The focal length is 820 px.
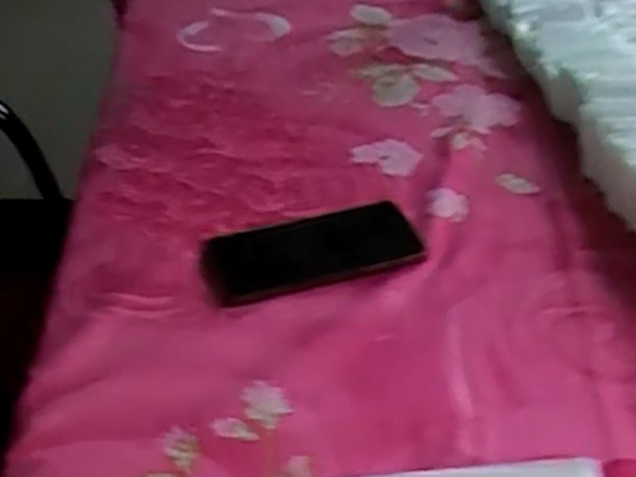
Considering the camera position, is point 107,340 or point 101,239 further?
point 101,239

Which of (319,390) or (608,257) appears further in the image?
(608,257)

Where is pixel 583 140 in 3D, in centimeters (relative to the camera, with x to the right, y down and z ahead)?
(23.0, -8.5, 71.6)

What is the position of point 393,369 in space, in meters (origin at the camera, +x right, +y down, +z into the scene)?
(0.050, 0.087, 0.541)

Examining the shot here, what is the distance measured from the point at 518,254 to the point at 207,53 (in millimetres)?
414

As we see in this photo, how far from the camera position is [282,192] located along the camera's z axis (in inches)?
27.33

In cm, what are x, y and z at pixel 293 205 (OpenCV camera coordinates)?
(-2.1, -2.8, 68.8)

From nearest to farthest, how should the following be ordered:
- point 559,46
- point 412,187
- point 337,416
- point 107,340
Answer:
point 337,416
point 107,340
point 412,187
point 559,46

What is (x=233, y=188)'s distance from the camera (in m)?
0.729

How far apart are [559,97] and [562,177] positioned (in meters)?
0.103

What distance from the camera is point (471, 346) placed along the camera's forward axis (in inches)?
22.02

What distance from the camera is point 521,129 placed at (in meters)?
0.771

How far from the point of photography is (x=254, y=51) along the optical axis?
84.3 cm

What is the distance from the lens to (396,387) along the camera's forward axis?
0.526 metres

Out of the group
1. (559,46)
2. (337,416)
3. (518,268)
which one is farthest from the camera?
(559,46)

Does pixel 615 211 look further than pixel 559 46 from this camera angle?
No

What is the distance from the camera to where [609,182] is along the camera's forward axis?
26.73 inches

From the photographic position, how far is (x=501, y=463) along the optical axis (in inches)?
18.89

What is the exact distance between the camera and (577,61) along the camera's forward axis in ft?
2.473

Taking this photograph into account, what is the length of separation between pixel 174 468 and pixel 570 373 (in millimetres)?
266

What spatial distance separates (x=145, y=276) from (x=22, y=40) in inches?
18.78

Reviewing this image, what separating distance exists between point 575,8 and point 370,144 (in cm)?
28.8

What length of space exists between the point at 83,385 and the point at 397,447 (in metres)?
0.208
